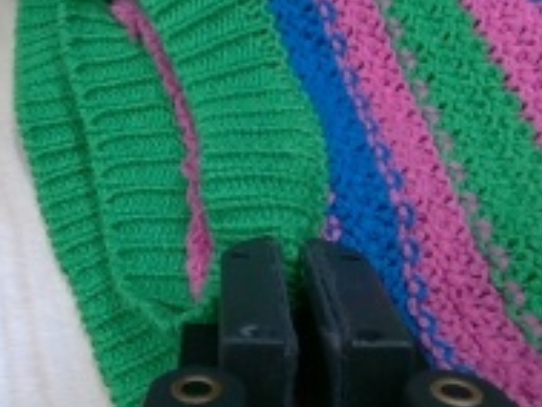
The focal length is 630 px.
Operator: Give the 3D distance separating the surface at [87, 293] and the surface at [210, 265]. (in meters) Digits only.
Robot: 0.024
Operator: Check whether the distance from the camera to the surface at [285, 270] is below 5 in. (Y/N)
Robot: Y.
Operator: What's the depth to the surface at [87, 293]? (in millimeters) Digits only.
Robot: 102
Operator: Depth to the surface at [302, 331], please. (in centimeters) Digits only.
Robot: 8.5
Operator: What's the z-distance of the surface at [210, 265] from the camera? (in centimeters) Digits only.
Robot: 9.4
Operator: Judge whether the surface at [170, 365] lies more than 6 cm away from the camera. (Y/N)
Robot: Y.
